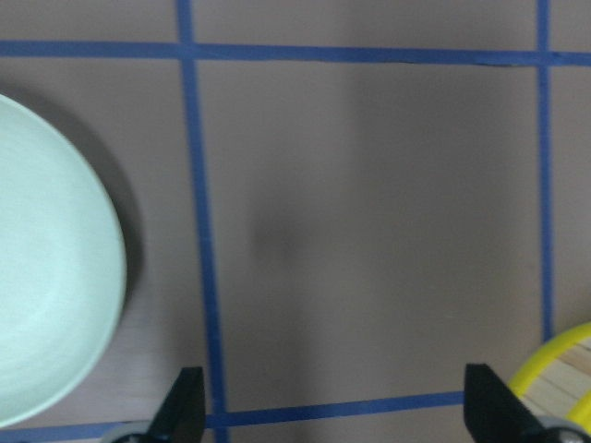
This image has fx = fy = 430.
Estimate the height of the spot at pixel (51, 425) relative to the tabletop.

0 millimeters

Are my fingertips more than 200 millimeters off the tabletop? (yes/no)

no

